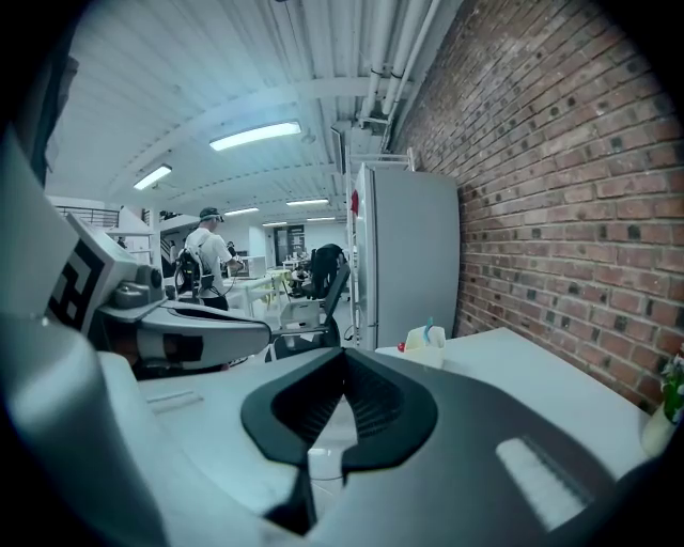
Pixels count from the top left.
(1) How far is the spot at pixel x=282, y=297 from me, looking through this camera?
[A] 12.6 metres [B] 25.4 metres [C] 6.2 metres [D] 3.1 metres
Solution: D
(2) is the camera less than 2 metres away from the spot at pixel x=438, y=270
[A] No [B] Yes
Solution: B
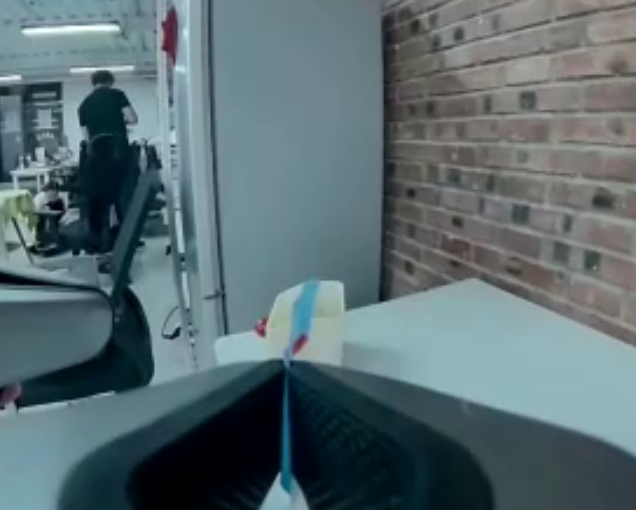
(3) How far is the spot at pixel x=10, y=36 from me, looking through this camera?
[A] 4.1 metres [B] 2.6 metres [C] 10.0 metres [D] 6.4 metres
Solution: B
(4) is the camera less than 0.32 metres away from the spot at pixel x=506, y=225
[A] No [B] Yes
Solution: A
